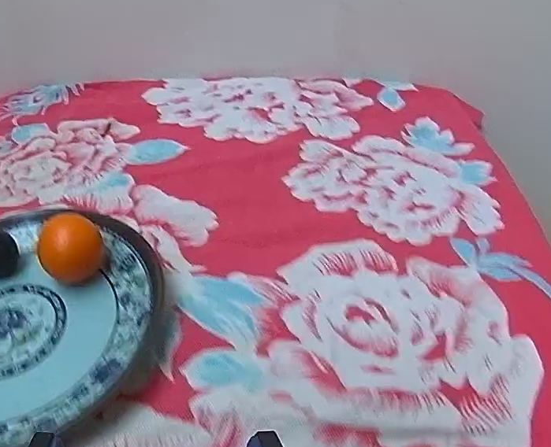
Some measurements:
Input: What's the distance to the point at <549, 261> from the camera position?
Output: about 24.0cm
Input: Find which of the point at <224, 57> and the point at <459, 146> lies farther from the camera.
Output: the point at <224, 57>
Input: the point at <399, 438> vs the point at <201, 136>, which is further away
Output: the point at <201, 136>
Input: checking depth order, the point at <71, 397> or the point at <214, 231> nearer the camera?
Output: the point at <71, 397>
